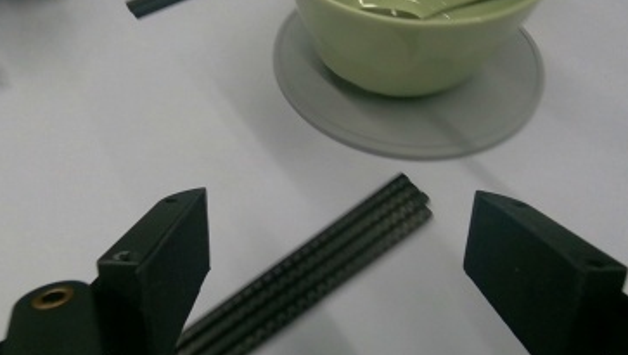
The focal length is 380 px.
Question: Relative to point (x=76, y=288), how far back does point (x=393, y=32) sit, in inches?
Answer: 3.4 in.

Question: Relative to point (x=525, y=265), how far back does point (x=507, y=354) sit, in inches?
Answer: 2.8 in.

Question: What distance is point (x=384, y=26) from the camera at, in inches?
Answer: 5.8 in.

